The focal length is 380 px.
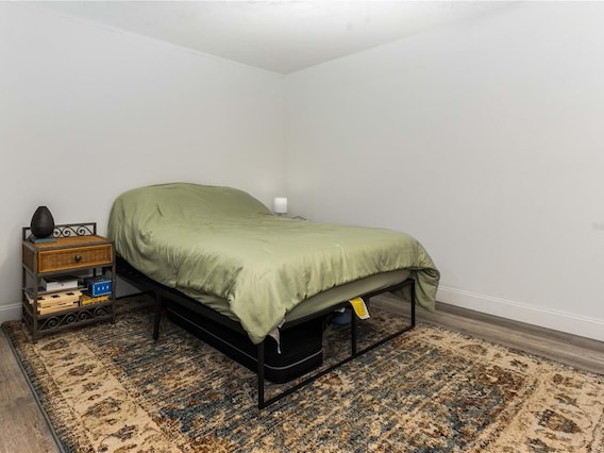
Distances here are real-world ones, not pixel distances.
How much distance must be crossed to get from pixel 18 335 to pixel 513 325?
139 inches

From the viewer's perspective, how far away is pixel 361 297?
7.54 feet

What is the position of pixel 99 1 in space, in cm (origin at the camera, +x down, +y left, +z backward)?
(-164, 148, -272)

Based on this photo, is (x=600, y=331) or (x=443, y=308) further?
(x=443, y=308)

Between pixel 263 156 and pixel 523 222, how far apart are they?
2787mm

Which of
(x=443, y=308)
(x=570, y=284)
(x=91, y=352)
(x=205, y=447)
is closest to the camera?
(x=205, y=447)

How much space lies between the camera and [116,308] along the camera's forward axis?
311 centimetres

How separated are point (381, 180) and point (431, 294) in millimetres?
1383

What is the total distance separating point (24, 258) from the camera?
2.66 m

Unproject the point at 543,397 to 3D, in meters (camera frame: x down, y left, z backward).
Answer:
(0.85, -1.20, -1.91)

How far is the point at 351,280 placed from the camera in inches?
85.0

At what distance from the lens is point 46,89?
2853mm

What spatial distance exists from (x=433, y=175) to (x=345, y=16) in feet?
4.99

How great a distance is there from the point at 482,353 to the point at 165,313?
2307 mm

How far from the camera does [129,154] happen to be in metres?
3.36

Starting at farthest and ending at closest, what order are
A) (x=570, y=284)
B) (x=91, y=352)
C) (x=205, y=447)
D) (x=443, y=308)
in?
(x=443, y=308)
(x=570, y=284)
(x=91, y=352)
(x=205, y=447)

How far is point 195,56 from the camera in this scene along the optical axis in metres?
3.77

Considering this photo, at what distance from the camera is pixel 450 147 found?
329 cm

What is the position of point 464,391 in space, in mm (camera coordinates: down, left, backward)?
(842, -824, -1954)

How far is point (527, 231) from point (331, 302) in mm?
1769

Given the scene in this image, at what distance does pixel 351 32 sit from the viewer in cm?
334

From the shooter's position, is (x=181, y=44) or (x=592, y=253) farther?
(x=181, y=44)
